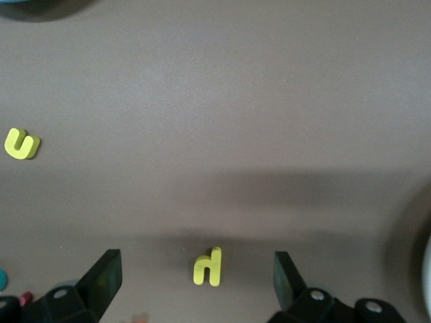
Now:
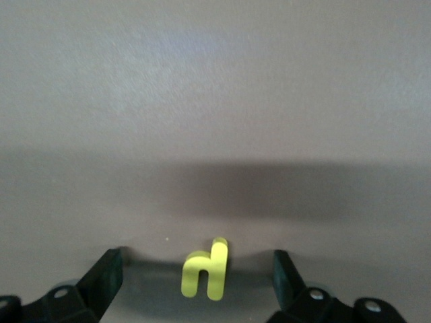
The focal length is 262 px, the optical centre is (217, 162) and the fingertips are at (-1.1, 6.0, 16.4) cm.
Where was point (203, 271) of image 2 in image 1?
[207, 268]
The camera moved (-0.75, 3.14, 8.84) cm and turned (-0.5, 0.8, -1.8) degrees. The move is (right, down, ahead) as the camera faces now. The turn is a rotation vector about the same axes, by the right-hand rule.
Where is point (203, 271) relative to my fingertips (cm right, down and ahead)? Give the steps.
Match in image 1: (207, 268)
Lens distortion: small
Corrected for the turn = (207, 268) rotated by (0.5, -0.8, 1.8) degrees = (200, 265)
Shift in y = 265 - 271 = -6 px, too small to triangulate
Depth ≈ 14.8 cm
Right of the camera = (x - centre x) · depth / focal length = (203 - 217) · 14.8 / 262 = -0.8 cm
Down from the camera = (y - centre y) · depth / focal length = (271 - 162) · 14.8 / 262 = 6.2 cm
Offset = (right, down, depth) - fingertips = (-0.8, 6.2, 14.8) - (-1.1, 6.0, 16.4) = (0.3, 0.2, -1.6) cm
Between the fingers? yes
